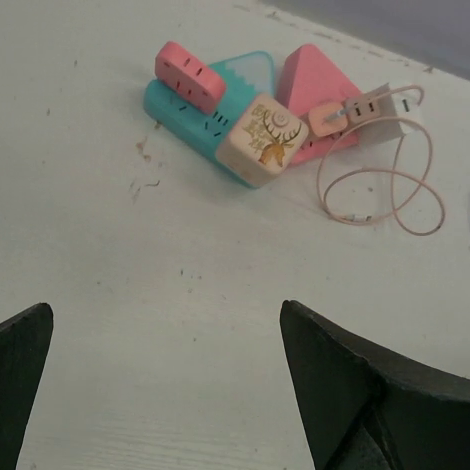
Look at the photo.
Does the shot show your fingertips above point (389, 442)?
yes
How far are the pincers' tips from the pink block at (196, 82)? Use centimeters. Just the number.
23.5
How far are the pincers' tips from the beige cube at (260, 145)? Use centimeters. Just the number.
21.3
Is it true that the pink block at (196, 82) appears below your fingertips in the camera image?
no
